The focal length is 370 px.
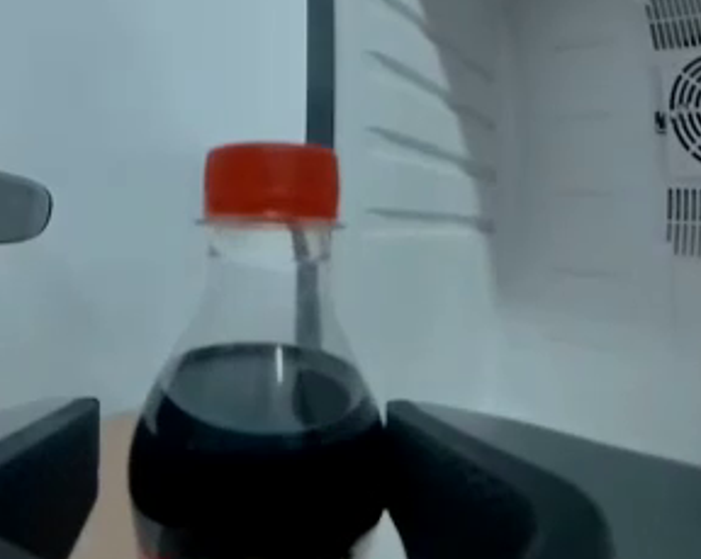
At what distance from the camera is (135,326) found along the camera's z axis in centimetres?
47.3

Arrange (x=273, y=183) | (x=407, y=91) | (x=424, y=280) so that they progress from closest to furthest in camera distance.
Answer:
(x=273, y=183) → (x=407, y=91) → (x=424, y=280)

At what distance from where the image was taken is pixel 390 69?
18.0 centimetres

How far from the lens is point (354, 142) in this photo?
0.17 metres

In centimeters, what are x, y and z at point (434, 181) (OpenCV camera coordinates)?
(5.2, -5.8, 22.4)

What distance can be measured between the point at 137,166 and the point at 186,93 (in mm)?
142

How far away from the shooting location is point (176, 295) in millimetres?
516

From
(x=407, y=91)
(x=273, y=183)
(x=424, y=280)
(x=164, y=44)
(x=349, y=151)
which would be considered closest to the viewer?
(x=273, y=183)

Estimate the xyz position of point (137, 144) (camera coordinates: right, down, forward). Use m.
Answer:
(-0.290, -0.187, 0.426)

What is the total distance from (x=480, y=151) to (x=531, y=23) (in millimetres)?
136

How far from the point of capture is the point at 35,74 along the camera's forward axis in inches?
11.67

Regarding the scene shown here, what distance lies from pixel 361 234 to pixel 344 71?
0.08 m

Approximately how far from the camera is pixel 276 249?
0.09 metres

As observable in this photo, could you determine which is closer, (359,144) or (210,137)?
(359,144)

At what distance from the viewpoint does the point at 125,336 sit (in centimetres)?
46.3

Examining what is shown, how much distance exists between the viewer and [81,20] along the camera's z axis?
322 millimetres

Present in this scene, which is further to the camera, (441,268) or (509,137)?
(509,137)

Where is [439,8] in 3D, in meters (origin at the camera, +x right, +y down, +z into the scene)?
(0.070, -0.173, 0.211)

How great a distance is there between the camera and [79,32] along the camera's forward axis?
32.5cm

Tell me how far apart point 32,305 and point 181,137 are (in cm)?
32.5

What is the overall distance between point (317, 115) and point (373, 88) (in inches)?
1.25

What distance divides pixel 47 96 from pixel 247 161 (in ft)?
1.57

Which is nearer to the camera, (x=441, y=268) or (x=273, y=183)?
(x=273, y=183)
